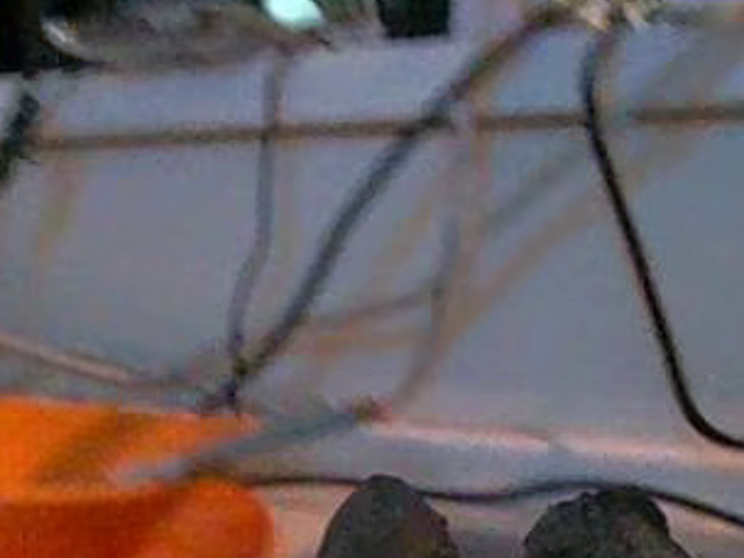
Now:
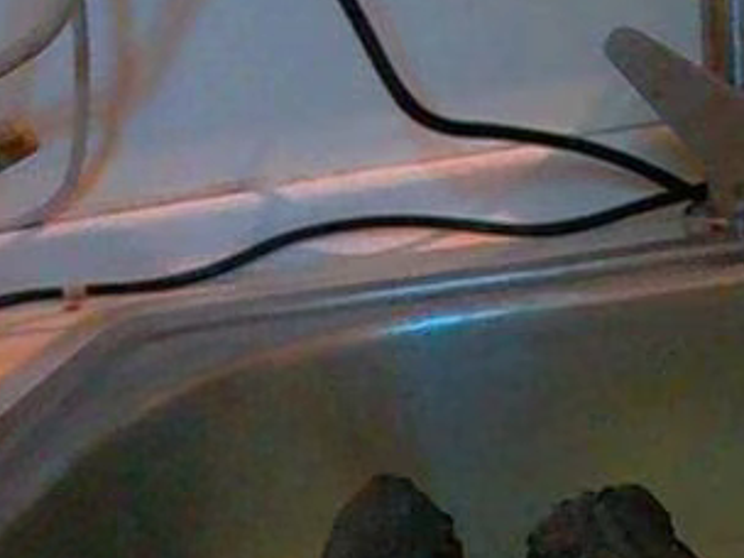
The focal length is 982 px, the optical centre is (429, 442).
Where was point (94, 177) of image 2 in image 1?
[418, 397]
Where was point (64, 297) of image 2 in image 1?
hidden
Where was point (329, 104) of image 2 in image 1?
[627, 384]
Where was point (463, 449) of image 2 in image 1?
out of view
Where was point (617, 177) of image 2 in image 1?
out of view
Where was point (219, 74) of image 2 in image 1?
[540, 341]
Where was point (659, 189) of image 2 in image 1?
out of view
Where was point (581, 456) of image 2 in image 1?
out of view
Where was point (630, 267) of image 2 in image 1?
out of view
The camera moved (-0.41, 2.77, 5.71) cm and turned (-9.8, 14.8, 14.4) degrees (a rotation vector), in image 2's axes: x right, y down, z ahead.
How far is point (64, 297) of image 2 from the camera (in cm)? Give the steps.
Same point in image 1: hidden, so can't triangulate
Estimated depth ~ 44.1 cm
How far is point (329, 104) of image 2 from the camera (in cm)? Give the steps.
Same point in image 1: (627, 384)
Lens distortion: small
Without the rotation = (627, 384) rotated by (9.8, -14.8, -14.4) degrees = (332, 199)
Disparity in y = 199 - 104 = 95 px
Pixels from centre = 199 - 442 = -243 px
Depth = (focal length * move down - pixels from centre * move ahead) / disparity = (982 * 2.77 - (-243) * 5.71) / 95 = (2720.14 - (-1387.53)) / 95 = 4107.67 / 95 = 43.2 cm
